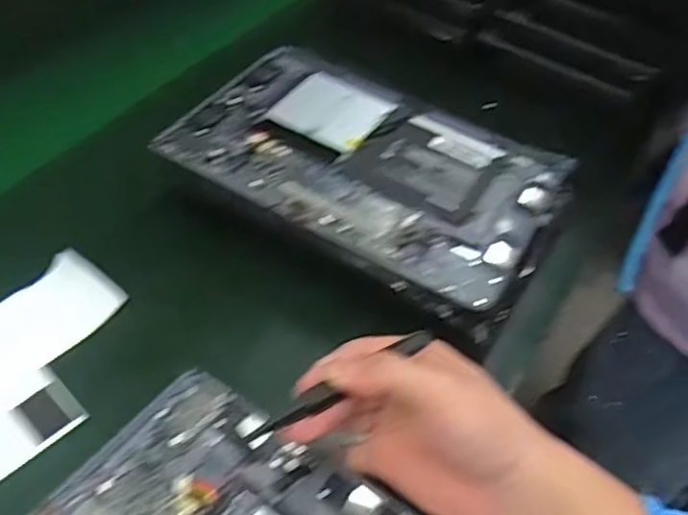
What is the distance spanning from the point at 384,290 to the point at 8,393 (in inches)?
9.14

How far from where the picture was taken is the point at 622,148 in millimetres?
654

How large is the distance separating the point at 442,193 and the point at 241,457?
0.22 m

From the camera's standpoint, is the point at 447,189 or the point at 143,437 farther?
the point at 447,189

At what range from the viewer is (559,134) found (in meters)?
0.68

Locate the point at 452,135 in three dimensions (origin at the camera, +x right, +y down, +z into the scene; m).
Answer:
(0.083, -0.094, 0.515)

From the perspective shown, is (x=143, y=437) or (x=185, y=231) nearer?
(x=143, y=437)

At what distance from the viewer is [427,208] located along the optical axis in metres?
0.46

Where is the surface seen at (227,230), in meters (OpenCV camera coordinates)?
(-0.082, -0.019, 0.468)

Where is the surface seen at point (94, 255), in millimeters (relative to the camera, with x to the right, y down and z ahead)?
(-168, -2, 451)

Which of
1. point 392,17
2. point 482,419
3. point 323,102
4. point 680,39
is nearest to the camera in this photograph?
point 482,419

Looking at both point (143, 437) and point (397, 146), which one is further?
point (397, 146)

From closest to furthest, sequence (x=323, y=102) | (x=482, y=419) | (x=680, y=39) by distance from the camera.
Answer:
1. (x=482, y=419)
2. (x=323, y=102)
3. (x=680, y=39)

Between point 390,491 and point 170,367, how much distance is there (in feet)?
0.55

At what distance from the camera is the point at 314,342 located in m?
0.44

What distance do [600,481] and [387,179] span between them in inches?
9.38

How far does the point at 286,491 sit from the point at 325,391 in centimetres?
6.7

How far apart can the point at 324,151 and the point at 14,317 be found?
0.765 ft

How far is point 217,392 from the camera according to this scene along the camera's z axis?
0.38 metres

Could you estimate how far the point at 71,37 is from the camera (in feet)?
2.19

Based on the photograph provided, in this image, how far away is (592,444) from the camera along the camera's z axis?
0.81 metres

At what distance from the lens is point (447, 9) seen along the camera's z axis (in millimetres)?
670

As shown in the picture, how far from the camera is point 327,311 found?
0.45 meters
